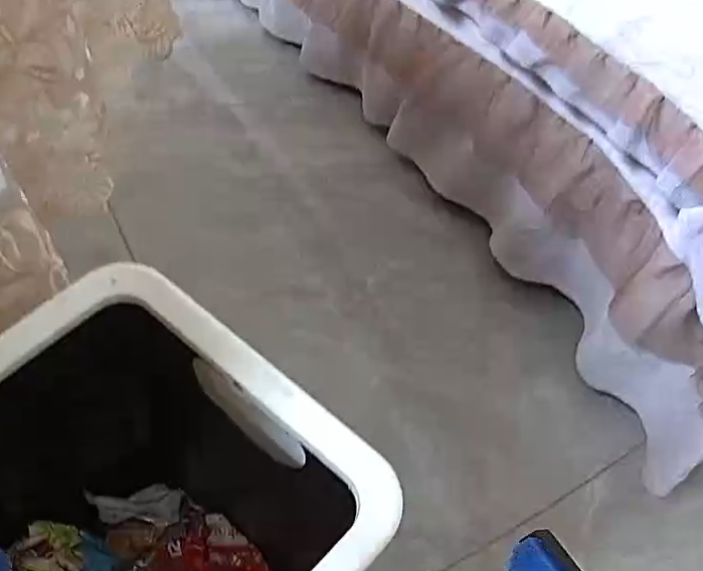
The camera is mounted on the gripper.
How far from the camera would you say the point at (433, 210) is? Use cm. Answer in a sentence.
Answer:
From the lens, the point at (433, 210) is about 85.2 cm away.
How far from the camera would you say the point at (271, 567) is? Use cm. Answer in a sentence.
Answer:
From the lens, the point at (271, 567) is about 41.5 cm away.
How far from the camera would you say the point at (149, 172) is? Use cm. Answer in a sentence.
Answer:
From the lens, the point at (149, 172) is about 81.2 cm away.
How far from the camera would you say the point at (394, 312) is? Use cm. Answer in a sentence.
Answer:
From the lens, the point at (394, 312) is about 71.8 cm away.
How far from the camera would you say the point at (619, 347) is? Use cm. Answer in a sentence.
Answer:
From the lens, the point at (619, 347) is about 61.4 cm away.
